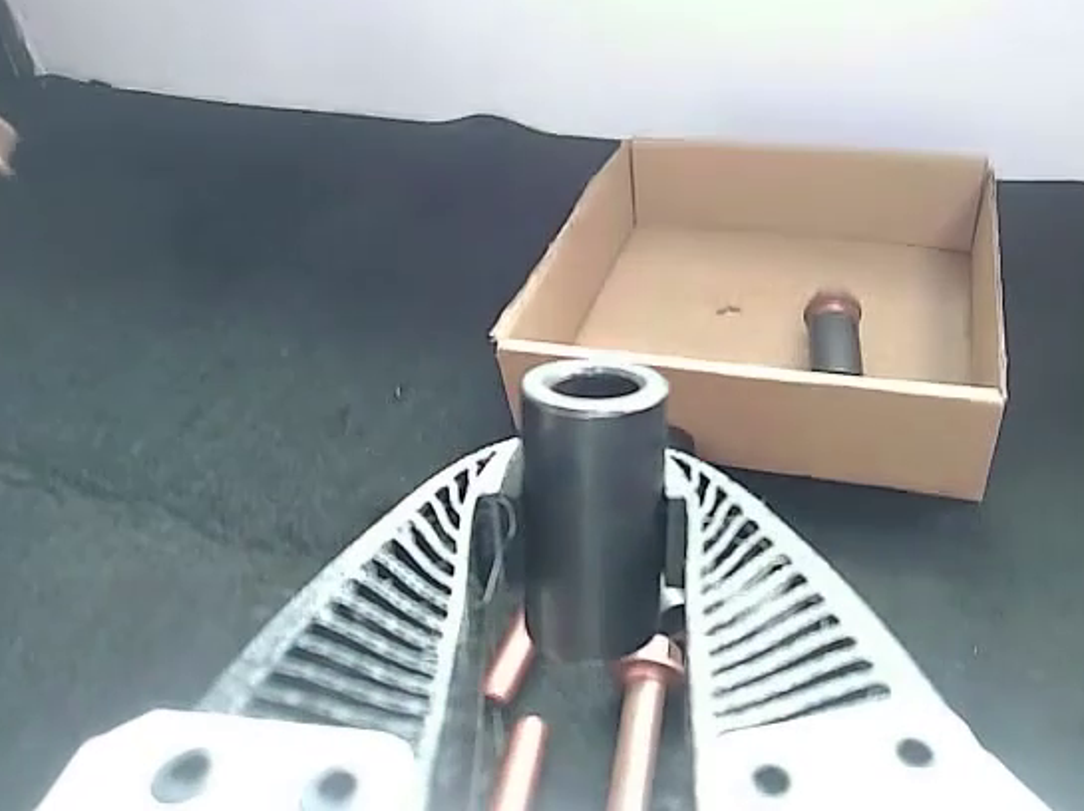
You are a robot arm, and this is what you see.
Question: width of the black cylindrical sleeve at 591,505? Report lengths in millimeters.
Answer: approx. 18 mm

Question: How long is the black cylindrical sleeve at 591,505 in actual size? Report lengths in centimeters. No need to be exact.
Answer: approx. 4 cm

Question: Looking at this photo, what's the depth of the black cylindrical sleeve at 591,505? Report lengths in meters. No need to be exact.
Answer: approx. 0.11 m

